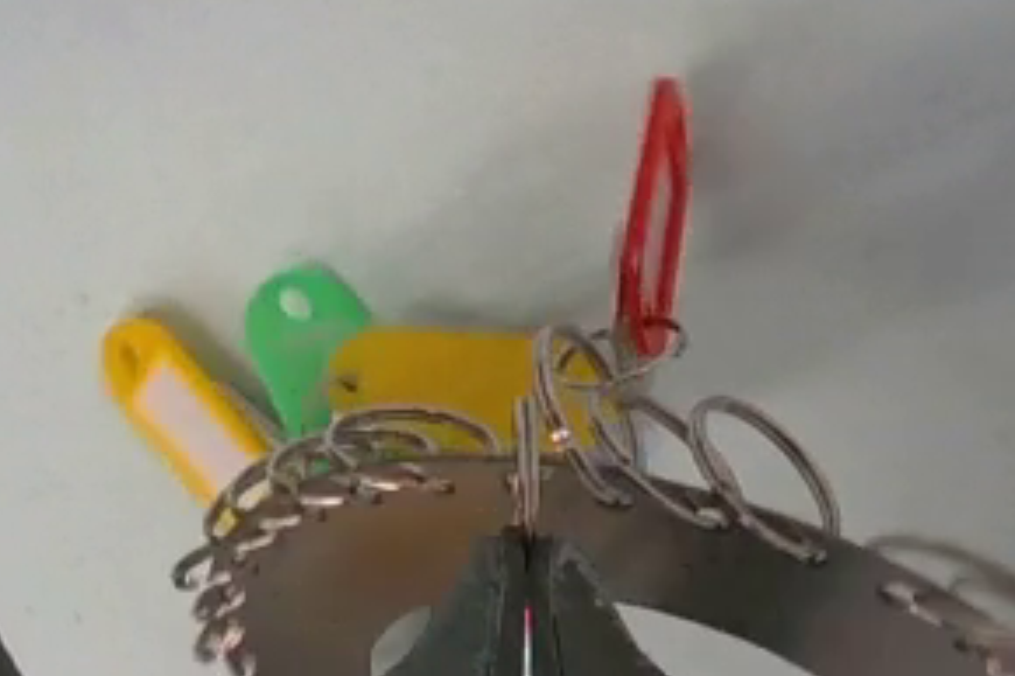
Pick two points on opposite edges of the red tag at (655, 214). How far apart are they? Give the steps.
True size ≈ 4.4 cm
Edges: (639, 351), (671, 80)
Size in pixels = √((671 - 639)² + (351 - 80)²) = 273 px
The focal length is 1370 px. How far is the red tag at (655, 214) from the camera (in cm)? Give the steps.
Depth = focal length · true size / size in pixels = 1370 · 4.4 / 273 = 22.1 cm
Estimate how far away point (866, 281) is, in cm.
22.3
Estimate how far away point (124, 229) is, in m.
0.25
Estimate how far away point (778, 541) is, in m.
0.18
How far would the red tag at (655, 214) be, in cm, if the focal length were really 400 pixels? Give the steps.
Depth = focal length · true size / size in pixels = 400 · 4.4 / 273 = 6.4 cm
